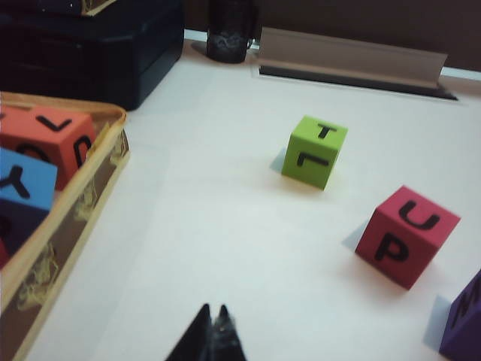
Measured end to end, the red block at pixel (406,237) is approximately 7.1 centimeters.
